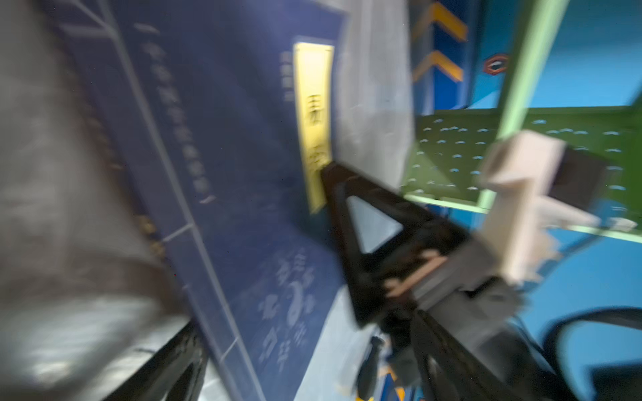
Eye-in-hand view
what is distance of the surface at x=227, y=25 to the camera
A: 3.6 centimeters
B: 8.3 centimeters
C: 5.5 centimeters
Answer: B
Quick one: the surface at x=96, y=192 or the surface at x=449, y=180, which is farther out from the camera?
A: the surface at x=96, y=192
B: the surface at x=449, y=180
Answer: B
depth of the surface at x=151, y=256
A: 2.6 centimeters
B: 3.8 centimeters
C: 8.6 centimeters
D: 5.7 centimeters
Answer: C
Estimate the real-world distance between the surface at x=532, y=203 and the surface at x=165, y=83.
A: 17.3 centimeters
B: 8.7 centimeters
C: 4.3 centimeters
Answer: A
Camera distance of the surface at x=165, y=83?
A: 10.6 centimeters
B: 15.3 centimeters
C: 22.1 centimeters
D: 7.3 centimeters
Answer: D
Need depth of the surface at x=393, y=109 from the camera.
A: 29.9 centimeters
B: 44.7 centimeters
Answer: A
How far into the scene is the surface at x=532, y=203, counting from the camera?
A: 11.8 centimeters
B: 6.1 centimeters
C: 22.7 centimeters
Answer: A
